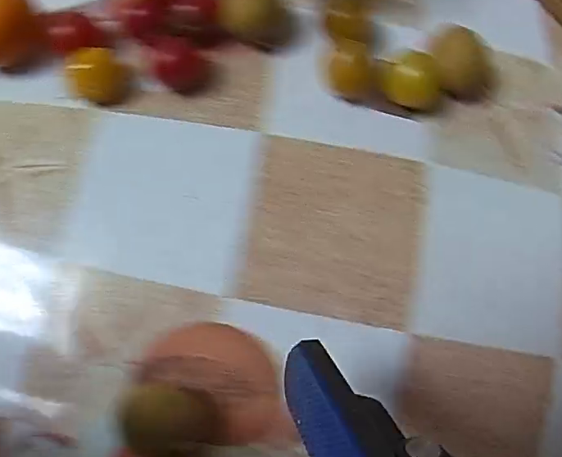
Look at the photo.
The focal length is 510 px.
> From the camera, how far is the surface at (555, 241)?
approx. 184 mm
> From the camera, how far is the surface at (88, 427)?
approx. 157 mm
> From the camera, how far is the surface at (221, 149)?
approx. 188 mm
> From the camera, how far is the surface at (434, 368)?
approx. 169 mm
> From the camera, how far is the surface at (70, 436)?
approx. 156 mm
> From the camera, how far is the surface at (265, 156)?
approx. 188 mm
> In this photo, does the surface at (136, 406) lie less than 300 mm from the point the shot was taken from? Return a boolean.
true
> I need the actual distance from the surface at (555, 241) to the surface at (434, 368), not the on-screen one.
approx. 73 mm
